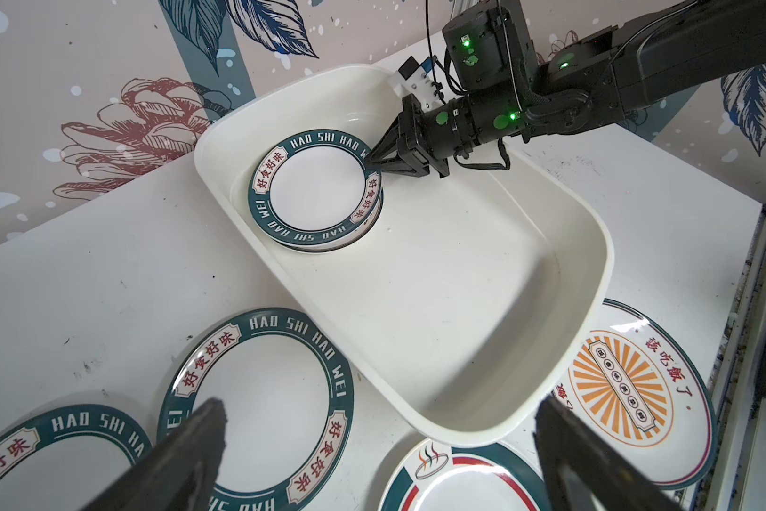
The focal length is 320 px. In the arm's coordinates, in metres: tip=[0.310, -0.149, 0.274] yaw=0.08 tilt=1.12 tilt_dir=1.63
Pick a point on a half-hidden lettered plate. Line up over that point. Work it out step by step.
Half-hidden lettered plate: pixel (631, 386)
Going straight down, the gripper lands at: (362, 465)
Error right in the picture ≈ 0.299 m
Error up in the picture ≈ 0.067 m
Picture right, in the arm's axes = (cos(yaw), sin(yaw)) = (cos(0.08), sin(0.08)) = (0.997, 0.080)
Picture up, in the arm's axes = (-sin(yaw), cos(yaw)) = (-0.080, 0.997)
Move = error right × picture right + error up × picture up = 0.299 × (0.997, 0.080) + 0.067 × (-0.080, 0.997) = (0.293, 0.091) m
New position = tip + move = (0.310, -0.149) + (0.293, 0.091) = (0.603, -0.058) m
Length of the move = √(0.293² + 0.091²) = 0.307 m
Already lined up (within 0.02 m)? 0.307 ≥ 0.02, so no
